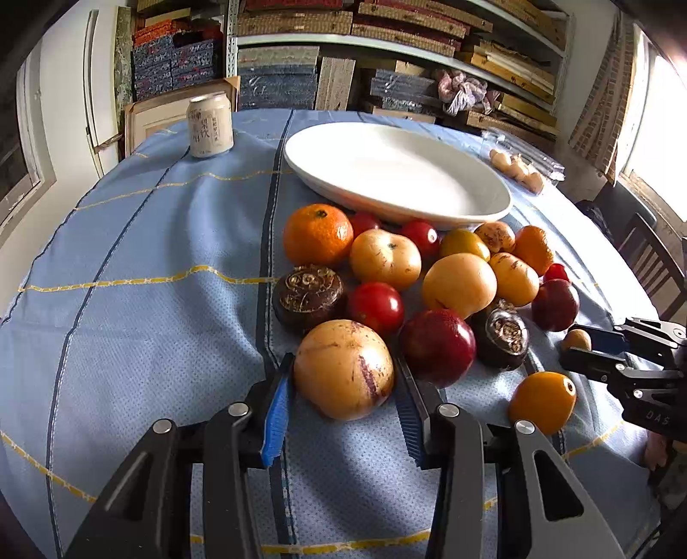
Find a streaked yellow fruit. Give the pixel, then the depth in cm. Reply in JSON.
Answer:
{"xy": [344, 374], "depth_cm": 9.4}

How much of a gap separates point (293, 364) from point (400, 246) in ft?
0.314

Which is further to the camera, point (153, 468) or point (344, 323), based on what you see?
point (344, 323)

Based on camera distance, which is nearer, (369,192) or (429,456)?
(429,456)

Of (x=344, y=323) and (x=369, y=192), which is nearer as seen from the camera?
(x=344, y=323)

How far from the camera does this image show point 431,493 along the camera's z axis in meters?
0.092

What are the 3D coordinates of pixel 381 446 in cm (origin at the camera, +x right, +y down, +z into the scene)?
(1.7, 7.2, 10.7)

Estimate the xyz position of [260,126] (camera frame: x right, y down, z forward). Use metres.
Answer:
(-0.161, -0.317, 0.415)

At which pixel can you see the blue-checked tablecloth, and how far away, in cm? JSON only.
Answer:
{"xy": [150, 241], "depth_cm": 18.1}

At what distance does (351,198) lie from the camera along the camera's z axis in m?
0.188

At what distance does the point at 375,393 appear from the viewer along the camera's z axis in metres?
0.096

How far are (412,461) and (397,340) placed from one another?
63 millimetres

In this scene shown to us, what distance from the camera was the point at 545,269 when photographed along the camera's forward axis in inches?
6.99

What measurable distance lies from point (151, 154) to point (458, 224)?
0.487 meters

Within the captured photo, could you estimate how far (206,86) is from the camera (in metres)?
0.847

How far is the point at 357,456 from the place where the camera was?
0.339 feet

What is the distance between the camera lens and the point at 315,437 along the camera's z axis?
0.107 meters

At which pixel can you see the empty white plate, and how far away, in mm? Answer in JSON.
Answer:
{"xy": [395, 172], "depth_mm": 293}

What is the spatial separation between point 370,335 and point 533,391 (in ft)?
0.307

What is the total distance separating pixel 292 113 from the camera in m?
0.508
